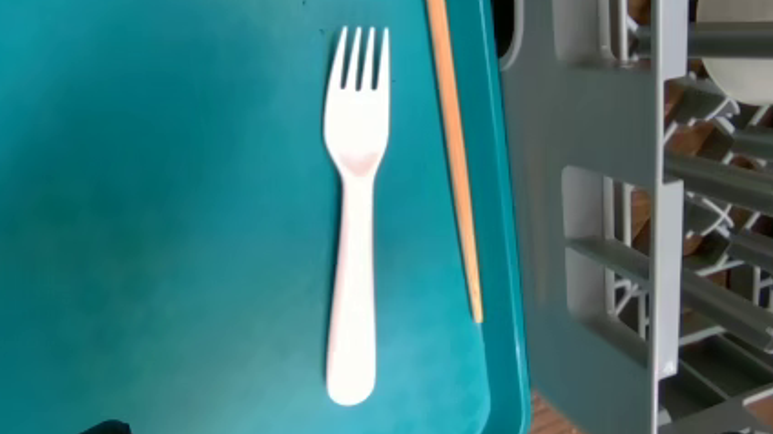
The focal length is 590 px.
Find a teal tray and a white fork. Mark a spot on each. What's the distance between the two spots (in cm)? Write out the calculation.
Teal tray: pixel (90, 196), depth ~ 21.2 cm
White fork: pixel (358, 99), depth ~ 22.7 cm
Gap across the image ~ 10.2 cm
Depth gap = 22.7 - 21.2 = 1.5 cm
Total distance = sqrt(gap across the image**2 + depth gap**2) = sqrt(10.2**2 + 1.5**2) = 10.3 cm
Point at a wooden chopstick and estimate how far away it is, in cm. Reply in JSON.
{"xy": [447, 121], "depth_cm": 24.4}
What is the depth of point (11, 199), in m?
0.20
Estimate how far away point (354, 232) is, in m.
0.24
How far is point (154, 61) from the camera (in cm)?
20.5
